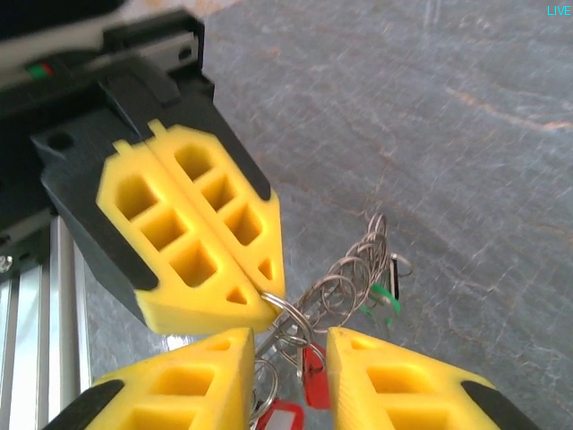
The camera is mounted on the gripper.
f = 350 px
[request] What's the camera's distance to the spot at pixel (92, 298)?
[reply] 29.5 centimeters
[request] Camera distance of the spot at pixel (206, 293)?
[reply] 9.2 centimeters
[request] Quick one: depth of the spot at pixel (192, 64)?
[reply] 13.5 centimeters
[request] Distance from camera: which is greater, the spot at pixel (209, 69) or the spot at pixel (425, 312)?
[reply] The spot at pixel (209, 69)
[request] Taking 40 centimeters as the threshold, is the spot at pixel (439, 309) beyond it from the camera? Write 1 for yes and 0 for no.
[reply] 0
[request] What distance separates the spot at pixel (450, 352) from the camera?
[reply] 21.8 centimeters
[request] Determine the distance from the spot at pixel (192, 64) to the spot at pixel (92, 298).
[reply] 24.4 centimeters
